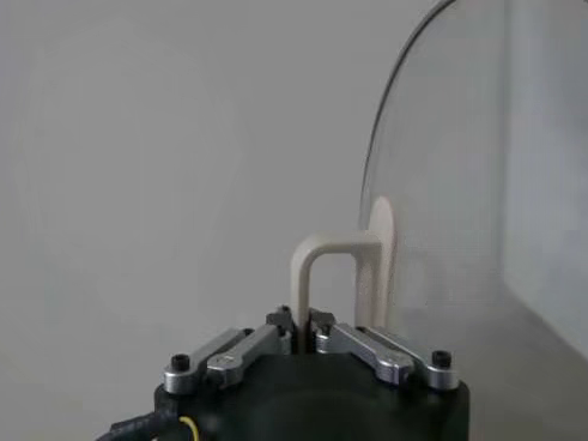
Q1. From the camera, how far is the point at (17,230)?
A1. 57.8 cm

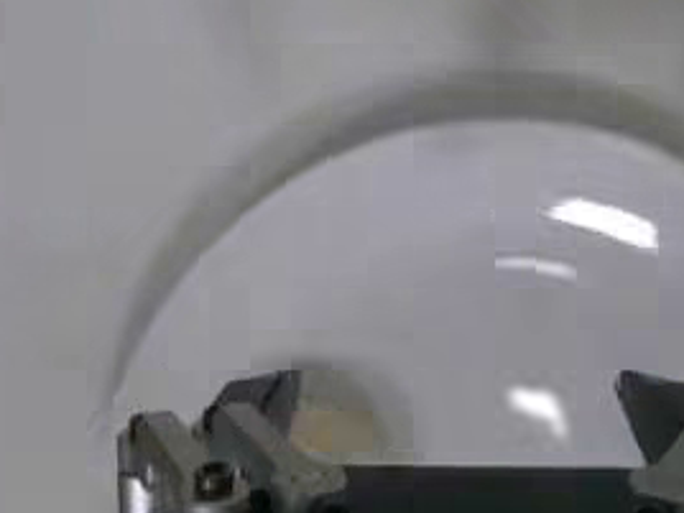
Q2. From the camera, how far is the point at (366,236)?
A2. 33.5 cm

